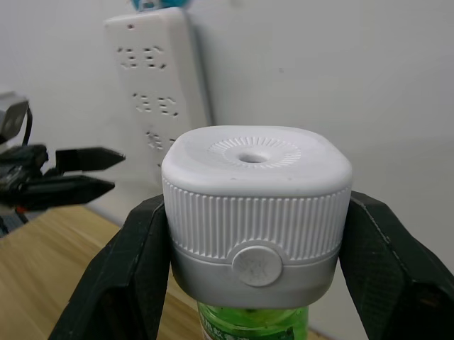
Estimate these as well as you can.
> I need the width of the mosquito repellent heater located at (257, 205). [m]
~0.048m
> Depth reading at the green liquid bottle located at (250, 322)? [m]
~0.083m
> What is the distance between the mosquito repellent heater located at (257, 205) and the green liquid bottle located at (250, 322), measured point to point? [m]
~0.040m
